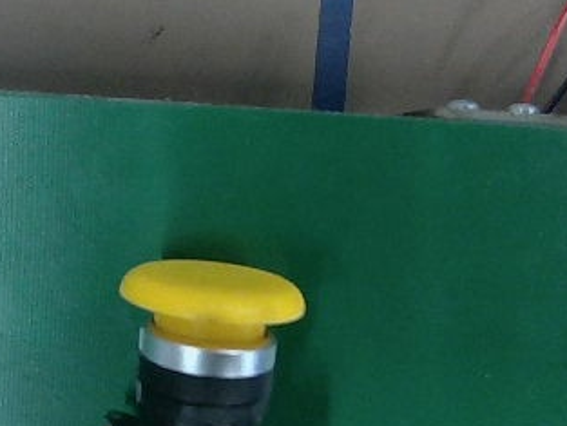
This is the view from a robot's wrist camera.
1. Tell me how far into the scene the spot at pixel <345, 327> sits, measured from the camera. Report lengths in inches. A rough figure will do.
About 8 in
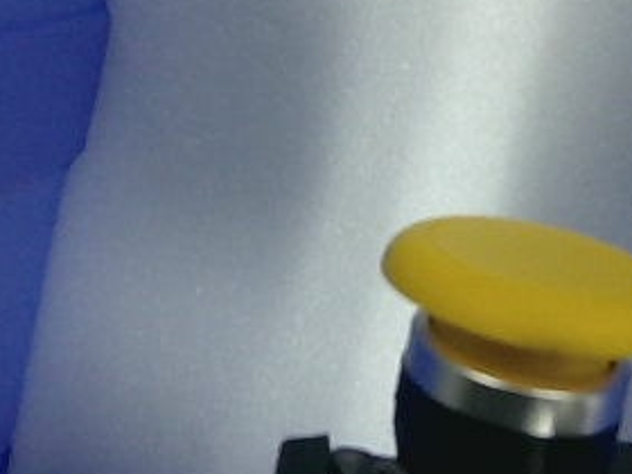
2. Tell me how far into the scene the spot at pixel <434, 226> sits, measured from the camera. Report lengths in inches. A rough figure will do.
About 6 in
